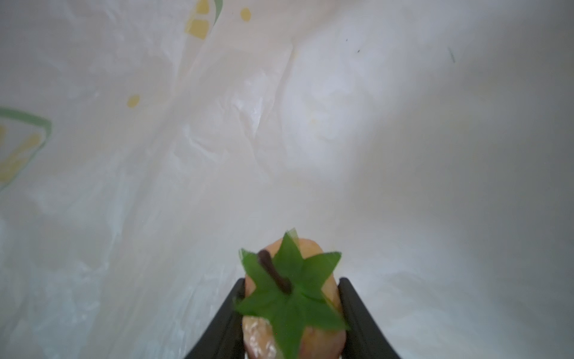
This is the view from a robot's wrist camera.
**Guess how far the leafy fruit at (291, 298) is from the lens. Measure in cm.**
Approximately 7.1 centimeters

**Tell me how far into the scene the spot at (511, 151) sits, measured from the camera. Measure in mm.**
Approximately 104 millimeters

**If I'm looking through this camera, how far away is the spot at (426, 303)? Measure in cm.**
Approximately 13.3 centimeters

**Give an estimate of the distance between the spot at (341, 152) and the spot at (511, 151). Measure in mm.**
Approximately 104 millimeters

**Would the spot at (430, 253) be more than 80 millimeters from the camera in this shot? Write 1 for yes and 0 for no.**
1

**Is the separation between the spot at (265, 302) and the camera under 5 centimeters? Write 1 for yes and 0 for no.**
0

